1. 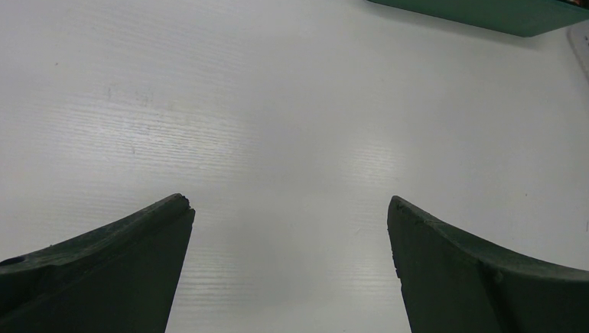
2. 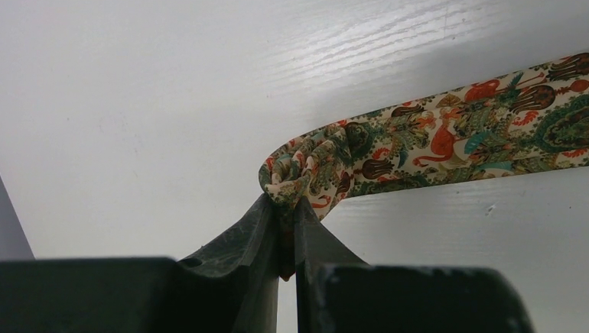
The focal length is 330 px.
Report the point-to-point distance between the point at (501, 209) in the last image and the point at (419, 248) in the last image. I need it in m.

~0.050 m

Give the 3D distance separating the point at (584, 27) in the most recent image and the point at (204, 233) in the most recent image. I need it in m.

~0.261 m

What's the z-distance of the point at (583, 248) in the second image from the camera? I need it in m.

~0.168 m

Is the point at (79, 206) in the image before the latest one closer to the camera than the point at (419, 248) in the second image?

no

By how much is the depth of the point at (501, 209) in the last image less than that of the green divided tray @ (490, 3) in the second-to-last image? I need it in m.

0.160 m

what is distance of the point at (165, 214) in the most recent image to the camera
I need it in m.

~0.275 m

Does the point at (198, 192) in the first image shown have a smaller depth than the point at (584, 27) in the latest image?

no

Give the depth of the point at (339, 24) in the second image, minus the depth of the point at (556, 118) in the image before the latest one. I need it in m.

-0.274 m

